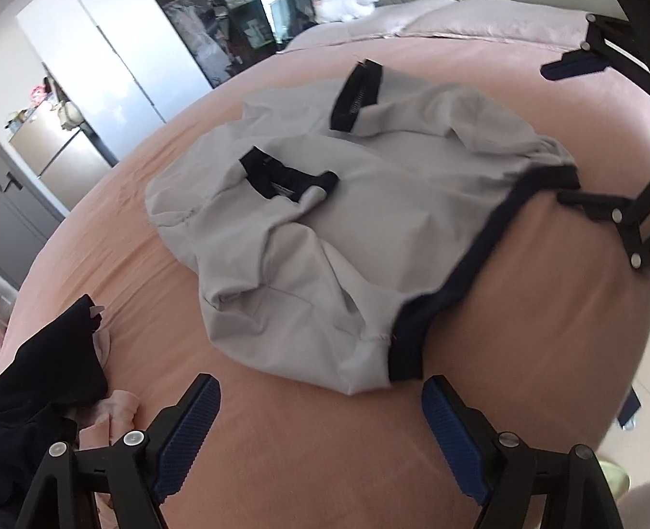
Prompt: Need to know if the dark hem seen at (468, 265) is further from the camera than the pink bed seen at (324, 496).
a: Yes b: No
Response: a: Yes

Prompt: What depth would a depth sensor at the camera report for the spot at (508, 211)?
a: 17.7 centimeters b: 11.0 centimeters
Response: a: 17.7 centimeters

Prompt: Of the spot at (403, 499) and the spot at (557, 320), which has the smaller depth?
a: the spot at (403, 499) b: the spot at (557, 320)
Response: a: the spot at (403, 499)

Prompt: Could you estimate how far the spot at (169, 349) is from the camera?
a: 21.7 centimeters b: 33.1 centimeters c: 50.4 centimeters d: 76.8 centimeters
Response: a: 21.7 centimeters

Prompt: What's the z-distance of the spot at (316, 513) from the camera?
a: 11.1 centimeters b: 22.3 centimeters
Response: a: 11.1 centimeters

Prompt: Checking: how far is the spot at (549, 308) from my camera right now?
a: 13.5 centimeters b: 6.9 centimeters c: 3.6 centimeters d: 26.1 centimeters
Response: a: 13.5 centimeters

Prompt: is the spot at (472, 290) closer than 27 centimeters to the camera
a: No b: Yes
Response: b: Yes

